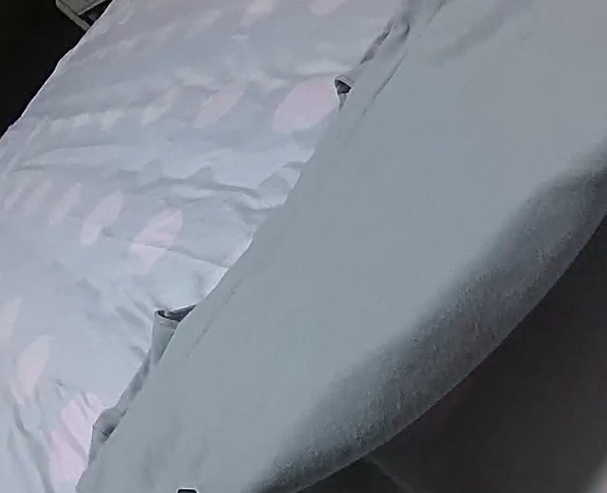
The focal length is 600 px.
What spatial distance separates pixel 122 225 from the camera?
567 millimetres

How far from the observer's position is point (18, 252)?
0.748 m

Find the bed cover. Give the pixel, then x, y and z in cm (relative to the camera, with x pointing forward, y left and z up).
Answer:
(84, 160), at (79.1, 30.0, 12.8)

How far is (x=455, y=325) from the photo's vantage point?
15.7cm

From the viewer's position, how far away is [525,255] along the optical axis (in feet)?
0.535

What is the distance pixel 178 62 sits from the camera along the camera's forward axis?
77.8 cm

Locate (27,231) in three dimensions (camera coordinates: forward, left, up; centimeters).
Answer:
(77.3, 38.3, 3.1)

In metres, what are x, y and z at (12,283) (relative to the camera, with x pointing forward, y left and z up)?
(0.689, 0.365, -0.038)

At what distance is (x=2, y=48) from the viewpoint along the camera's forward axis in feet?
7.179

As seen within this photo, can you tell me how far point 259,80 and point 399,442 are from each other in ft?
1.367

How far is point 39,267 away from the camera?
0.656m

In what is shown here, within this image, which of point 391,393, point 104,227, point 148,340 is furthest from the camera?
point 104,227

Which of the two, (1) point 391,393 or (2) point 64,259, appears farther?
(2) point 64,259

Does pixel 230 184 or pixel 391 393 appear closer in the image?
pixel 391 393

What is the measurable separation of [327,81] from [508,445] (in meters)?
0.345

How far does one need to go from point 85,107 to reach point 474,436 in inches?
36.50

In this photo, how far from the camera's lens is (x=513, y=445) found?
0.723 ft

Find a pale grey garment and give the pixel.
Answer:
(438, 244)

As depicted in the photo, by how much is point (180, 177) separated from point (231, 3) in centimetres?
38.3
